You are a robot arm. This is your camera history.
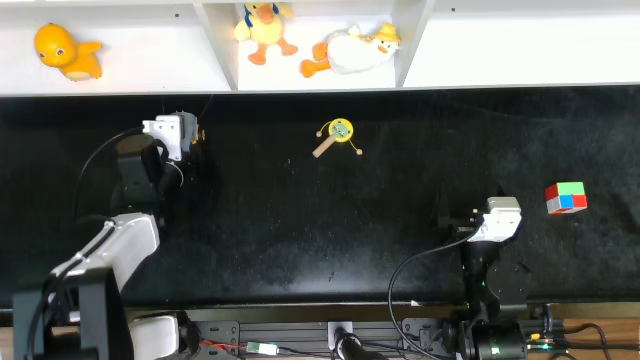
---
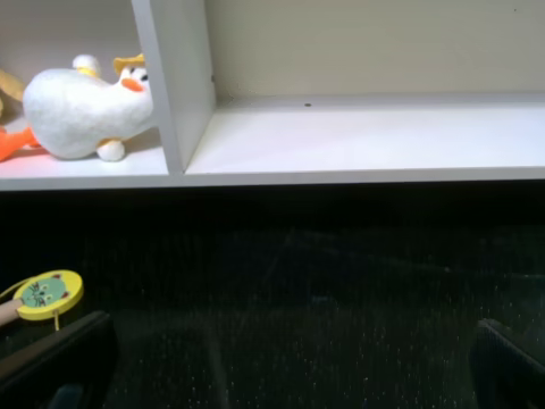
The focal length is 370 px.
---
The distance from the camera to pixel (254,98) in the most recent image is four hundred sixty-three millimetres.
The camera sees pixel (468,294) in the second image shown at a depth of two hundred ninety-three millimetres.
